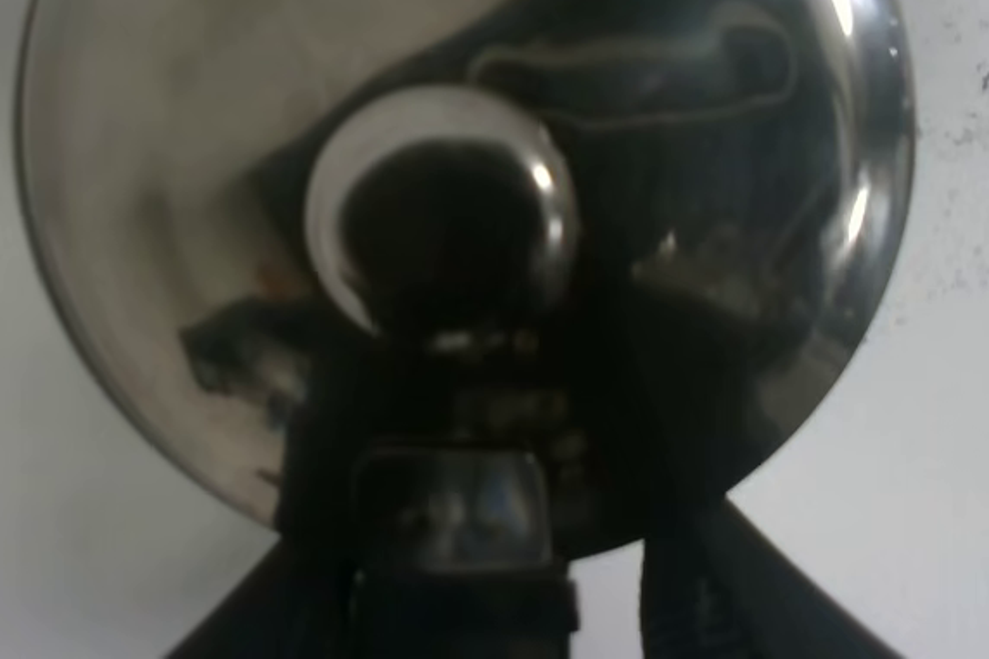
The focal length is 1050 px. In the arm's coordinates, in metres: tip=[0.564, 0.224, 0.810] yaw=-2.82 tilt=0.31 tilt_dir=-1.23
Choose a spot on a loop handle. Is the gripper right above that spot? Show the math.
Loop handle: pixel (443, 213)
Spot straight below the gripper: (520, 504)
Error right in the picture ≈ -0.007 m
Error up in the picture ≈ 0.035 m
Picture right, in the arm's axes = (cos(yaw), sin(yaw)) = (cos(-2.82), sin(-2.82)) = (-0.949, -0.316)
Picture up, in the arm's axes = (-sin(yaw), cos(yaw)) = (0.316, -0.949)
Move = error right × picture right + error up × picture up = -0.007 × (-0.949, -0.316) + 0.035 × (0.316, -0.949) = (0.018, -0.031) m
New position = tip + move = (0.564, 0.224) + (0.018, -0.031) = (0.582, 0.193) m
Length of the move = √(0.018² + (-0.031)²) = 0.036 m
Lined up (within 0.02 m)? 0.036 ≥ 0.02, so no
